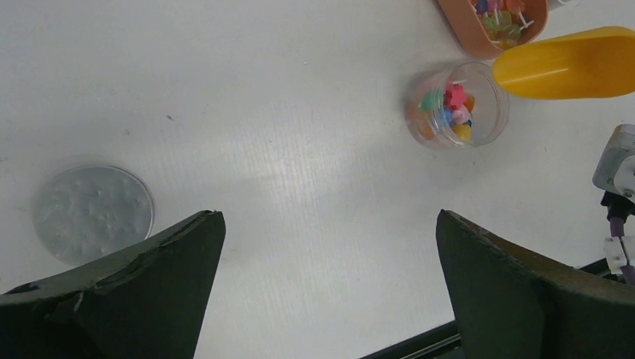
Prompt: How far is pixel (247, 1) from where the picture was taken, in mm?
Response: That's 344 millimetres.

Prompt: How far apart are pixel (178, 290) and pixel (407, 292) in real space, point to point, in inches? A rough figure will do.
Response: Roughly 13 inches.

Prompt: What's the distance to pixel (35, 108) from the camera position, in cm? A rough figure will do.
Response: It's about 30 centimetres away.

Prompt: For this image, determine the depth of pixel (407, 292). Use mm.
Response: It's roughly 403 millimetres from the lens.

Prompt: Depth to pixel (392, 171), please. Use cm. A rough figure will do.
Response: It's roughly 39 centimetres from the lens.

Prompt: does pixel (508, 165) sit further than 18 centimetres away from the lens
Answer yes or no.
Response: yes

